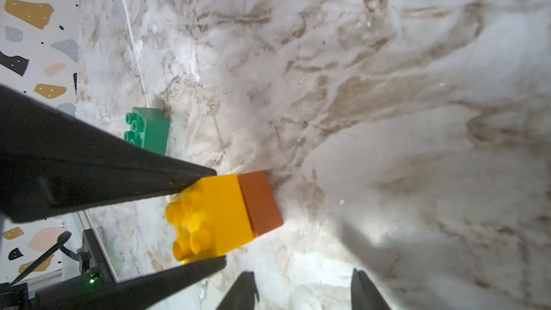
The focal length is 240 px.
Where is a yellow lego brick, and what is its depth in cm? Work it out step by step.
Position in the image: (207, 212)
Edge pixels: (174, 226), (245, 208)
Size in the image = sqrt((245 - 174)**2 + (226 - 208)**2) = 73 px
Real size ~ 3.3 cm
Depth = focal length * real size / size in the image = 240 * 3.3 / 73 = 10.8 cm
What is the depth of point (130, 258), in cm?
28.8
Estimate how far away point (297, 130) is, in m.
0.13
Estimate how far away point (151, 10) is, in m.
0.23
